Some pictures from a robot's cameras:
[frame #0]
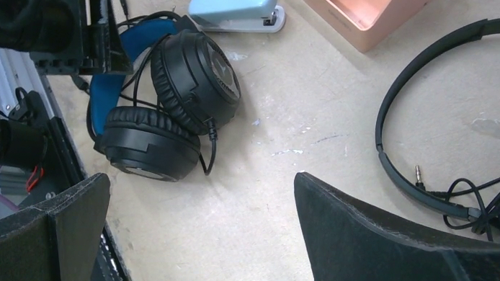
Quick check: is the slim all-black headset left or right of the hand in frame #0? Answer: right
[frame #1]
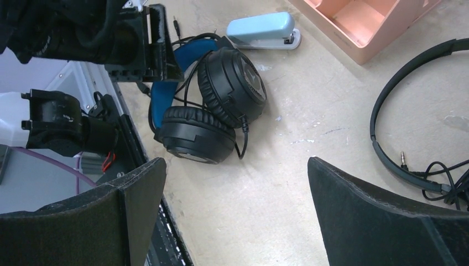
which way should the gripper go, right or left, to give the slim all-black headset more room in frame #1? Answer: left
